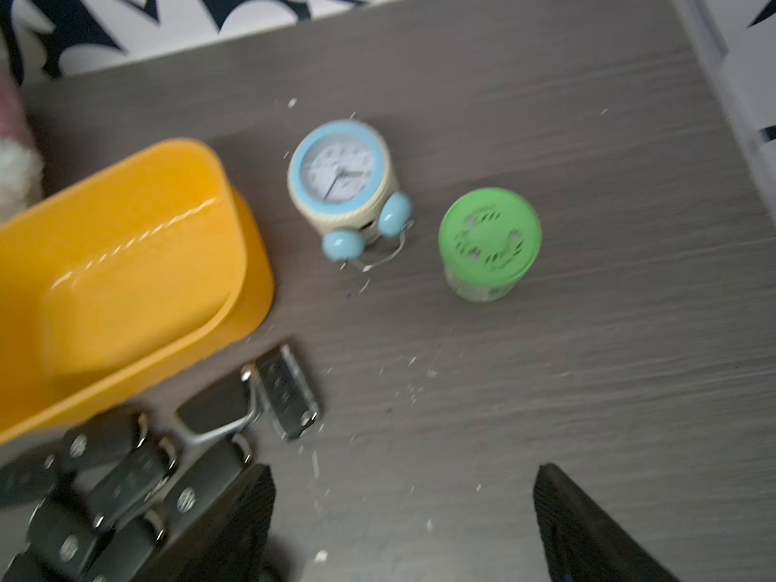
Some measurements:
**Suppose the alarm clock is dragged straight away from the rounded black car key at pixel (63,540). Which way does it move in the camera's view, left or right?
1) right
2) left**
1

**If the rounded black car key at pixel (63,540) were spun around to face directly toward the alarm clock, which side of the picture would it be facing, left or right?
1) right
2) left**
1

